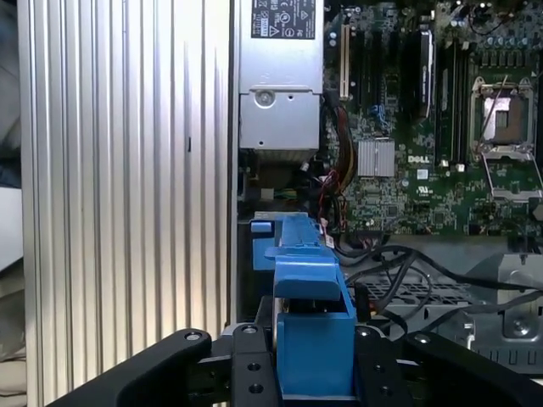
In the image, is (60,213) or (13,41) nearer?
(60,213)

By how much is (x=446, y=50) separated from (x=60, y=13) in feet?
1.56

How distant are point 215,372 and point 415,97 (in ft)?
1.12

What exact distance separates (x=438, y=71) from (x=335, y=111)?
0.517 feet

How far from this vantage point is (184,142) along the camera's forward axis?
426 mm

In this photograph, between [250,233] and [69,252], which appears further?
[69,252]

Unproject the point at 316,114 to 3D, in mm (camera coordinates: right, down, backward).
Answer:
(36, -73, -264)

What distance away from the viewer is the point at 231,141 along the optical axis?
0.863ft

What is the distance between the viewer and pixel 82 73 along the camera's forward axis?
419mm

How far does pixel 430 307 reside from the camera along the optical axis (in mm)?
335

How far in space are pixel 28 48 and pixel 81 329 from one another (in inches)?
14.30

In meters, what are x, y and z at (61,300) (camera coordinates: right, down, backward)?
(-0.267, 0.118, -0.425)

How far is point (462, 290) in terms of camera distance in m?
0.38

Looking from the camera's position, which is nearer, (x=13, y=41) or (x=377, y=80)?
(x=377, y=80)

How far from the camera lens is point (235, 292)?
26.6 centimetres

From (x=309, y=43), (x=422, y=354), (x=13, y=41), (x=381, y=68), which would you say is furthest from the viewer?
(x=13, y=41)

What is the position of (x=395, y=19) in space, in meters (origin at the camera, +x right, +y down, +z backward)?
(0.151, -0.227, -0.401)

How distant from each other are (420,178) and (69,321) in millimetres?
481

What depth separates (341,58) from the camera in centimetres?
39.5

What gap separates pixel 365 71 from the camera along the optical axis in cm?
40.3

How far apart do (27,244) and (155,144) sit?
0.685 feet

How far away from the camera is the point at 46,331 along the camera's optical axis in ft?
1.40

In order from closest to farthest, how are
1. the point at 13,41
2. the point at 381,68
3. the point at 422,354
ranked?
the point at 422,354 → the point at 381,68 → the point at 13,41
